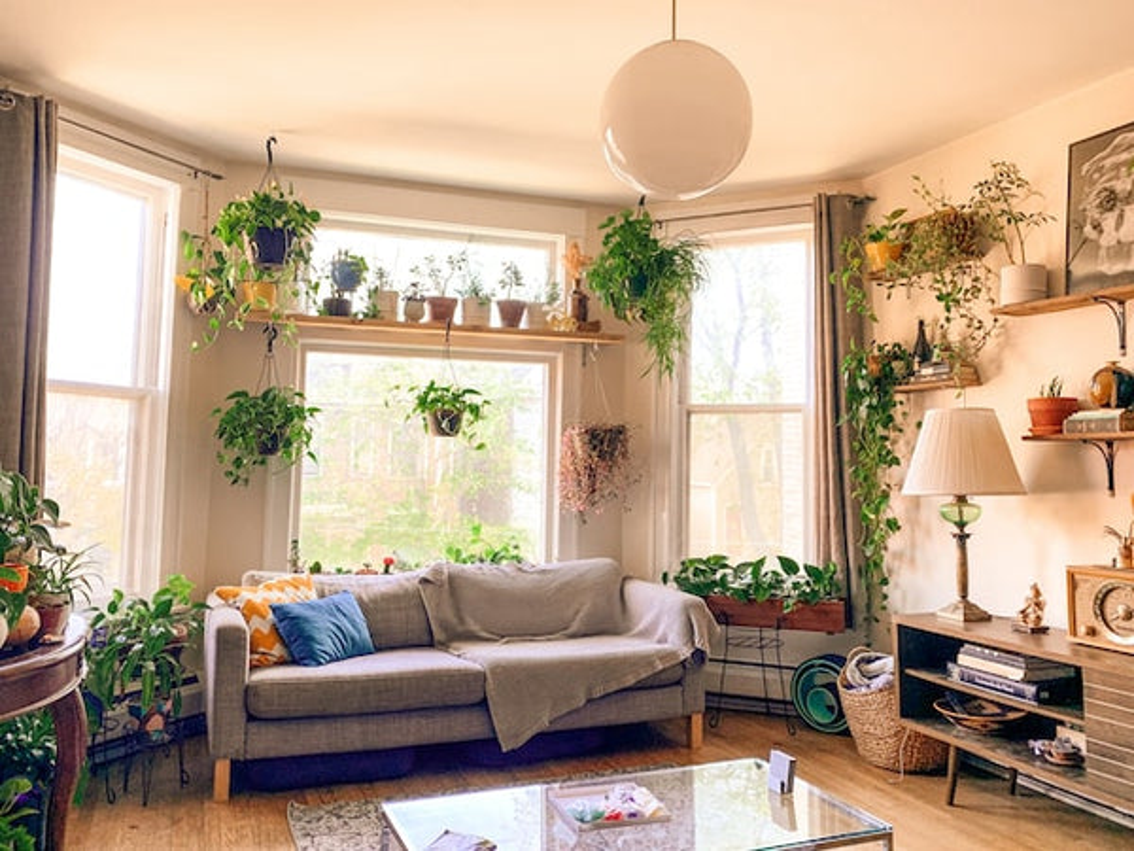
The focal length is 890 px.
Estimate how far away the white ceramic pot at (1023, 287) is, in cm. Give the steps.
Endpoints: (999, 284), (1048, 284)
Physical span: about 18.6 cm
Apparent span = 1048 - 999 = 49 px
Depth = focal length * physical span / apparent span = 890 * 18.6 / 49 = 337.8 cm
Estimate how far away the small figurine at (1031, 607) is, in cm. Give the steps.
Endpoints: (1032, 582), (1036, 633)
Physical span: about 18.1 cm
Apparent span = sqrt((1036 - 1032)^2 + (633 - 582)^2) = 51 px
Depth = focal length * physical span / apparent span = 890 * 18.1 / 51 = 315.9 cm
